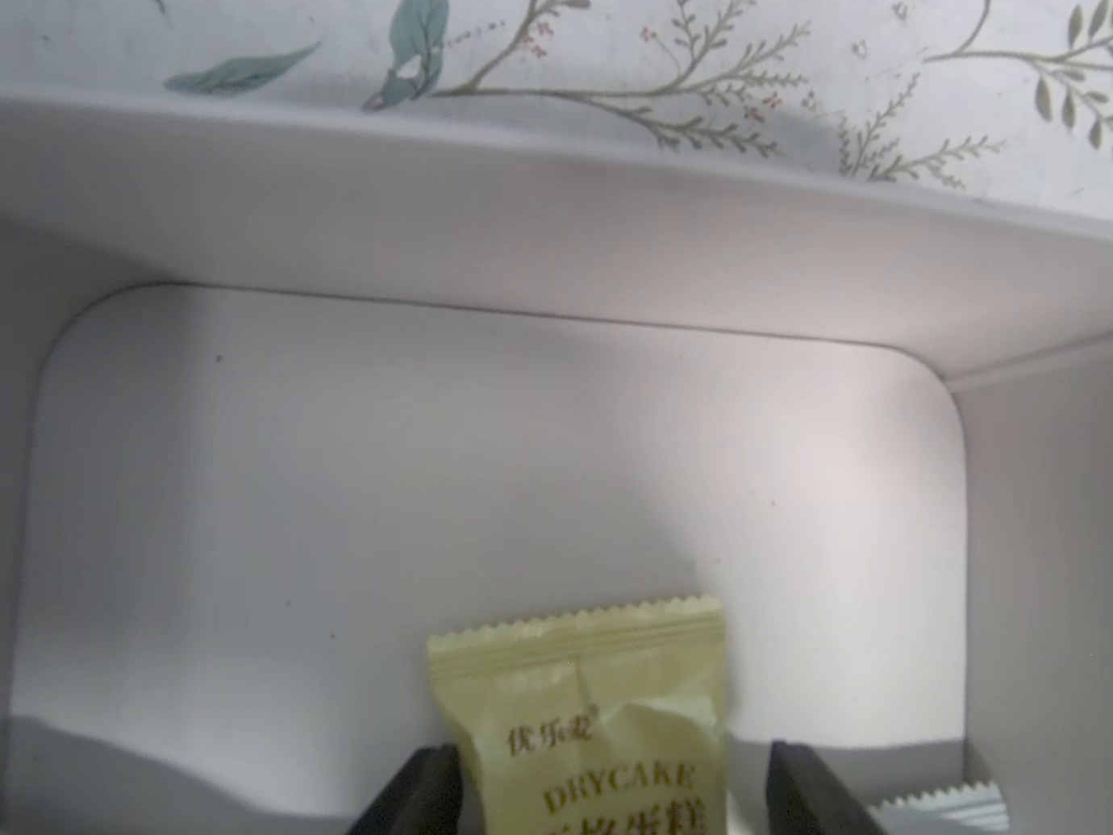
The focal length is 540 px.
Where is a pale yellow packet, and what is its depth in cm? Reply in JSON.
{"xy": [582, 703], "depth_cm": 9.4}
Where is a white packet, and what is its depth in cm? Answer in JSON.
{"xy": [948, 828], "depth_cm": 10.6}
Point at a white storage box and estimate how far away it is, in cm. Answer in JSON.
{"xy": [442, 377], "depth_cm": 10.6}
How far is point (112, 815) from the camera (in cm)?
9.6
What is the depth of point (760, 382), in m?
0.115
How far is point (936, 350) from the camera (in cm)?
11.2
